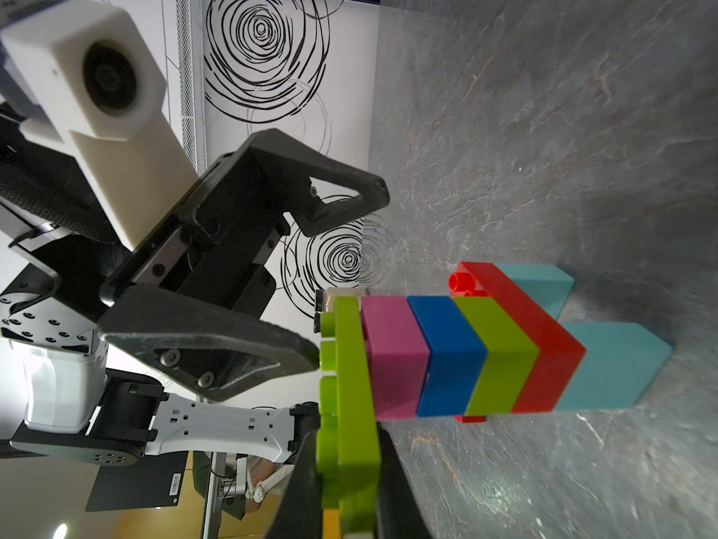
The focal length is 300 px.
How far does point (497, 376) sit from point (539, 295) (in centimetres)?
7.1

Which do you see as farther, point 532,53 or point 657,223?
point 532,53

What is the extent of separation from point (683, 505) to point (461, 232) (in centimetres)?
19.2

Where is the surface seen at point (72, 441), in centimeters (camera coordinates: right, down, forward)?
(-32.7, 18.3, 33.0)

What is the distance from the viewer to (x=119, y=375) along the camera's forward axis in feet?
1.278

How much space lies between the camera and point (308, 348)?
10.3 cm

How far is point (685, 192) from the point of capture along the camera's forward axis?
0.116 m

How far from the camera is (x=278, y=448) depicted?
17.76 inches

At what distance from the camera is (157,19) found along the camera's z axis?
582 mm

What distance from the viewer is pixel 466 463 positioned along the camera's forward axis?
0.250m

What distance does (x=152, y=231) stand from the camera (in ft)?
0.453

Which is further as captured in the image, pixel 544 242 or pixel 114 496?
pixel 114 496

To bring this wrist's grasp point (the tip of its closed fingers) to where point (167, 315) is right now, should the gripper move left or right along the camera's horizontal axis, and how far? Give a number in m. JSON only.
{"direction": "left", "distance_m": 0.066}

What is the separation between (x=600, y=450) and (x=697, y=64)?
0.151 meters

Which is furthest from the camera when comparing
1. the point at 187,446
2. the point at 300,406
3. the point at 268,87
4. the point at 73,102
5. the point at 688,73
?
the point at 268,87

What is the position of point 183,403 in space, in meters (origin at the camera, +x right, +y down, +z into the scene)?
(-0.253, 0.179, 0.422)

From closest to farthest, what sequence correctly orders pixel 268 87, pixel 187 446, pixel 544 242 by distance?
pixel 544 242, pixel 187 446, pixel 268 87

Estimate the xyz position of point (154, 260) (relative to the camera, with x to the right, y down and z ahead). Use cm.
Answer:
(-9.3, -0.4, 13.3)

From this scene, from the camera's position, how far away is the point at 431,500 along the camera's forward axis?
1.017 feet

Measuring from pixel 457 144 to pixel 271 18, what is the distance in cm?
58.5

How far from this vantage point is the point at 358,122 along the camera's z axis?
2.283ft

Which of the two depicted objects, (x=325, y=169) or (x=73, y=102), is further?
(x=325, y=169)

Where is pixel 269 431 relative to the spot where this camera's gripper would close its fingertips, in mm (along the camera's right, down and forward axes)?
(-137, 183, 364)

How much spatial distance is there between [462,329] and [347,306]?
4.5 cm

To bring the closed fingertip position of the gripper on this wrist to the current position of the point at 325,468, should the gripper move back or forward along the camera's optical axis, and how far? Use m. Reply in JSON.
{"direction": "back", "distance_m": 0.025}

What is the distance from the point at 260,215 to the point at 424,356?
0.128m

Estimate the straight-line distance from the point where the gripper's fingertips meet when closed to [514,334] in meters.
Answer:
0.070
